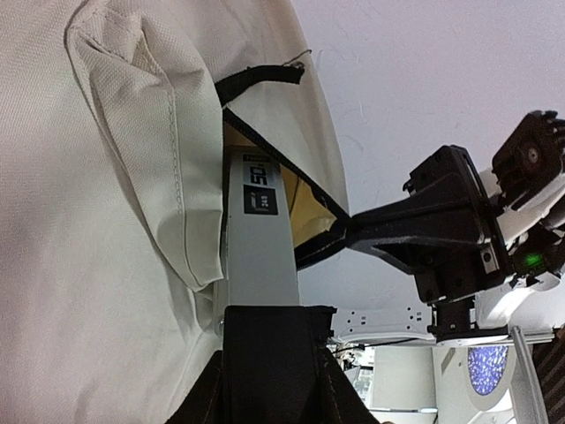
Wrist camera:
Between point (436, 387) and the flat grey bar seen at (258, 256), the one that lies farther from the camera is point (436, 387).
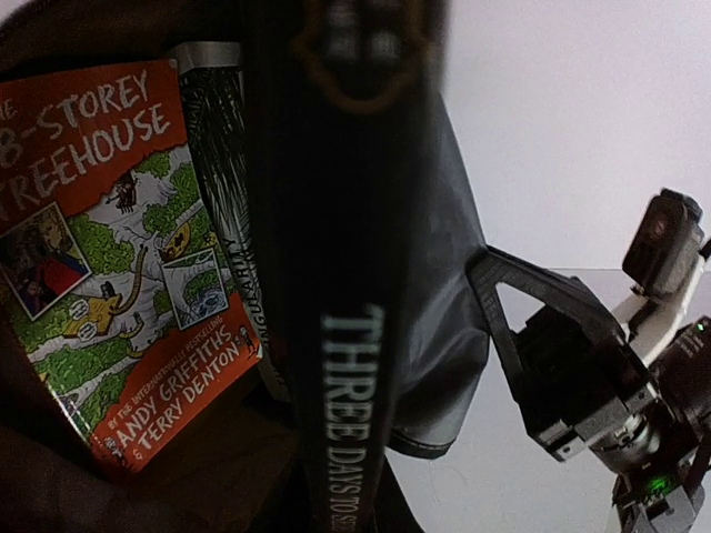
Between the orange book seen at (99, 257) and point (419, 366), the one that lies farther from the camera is point (419, 366).
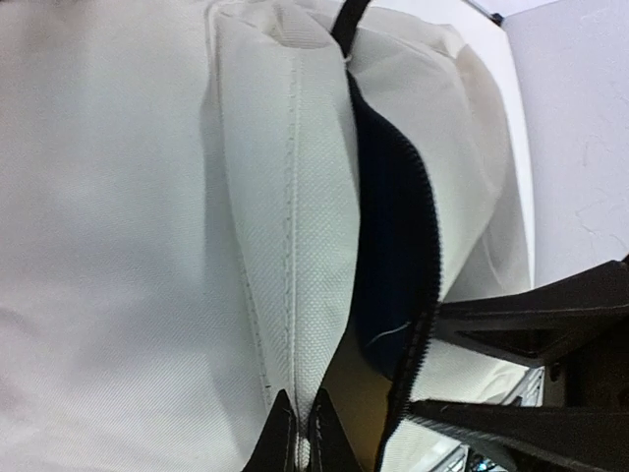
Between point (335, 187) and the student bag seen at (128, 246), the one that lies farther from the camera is the student bag seen at (128, 246).
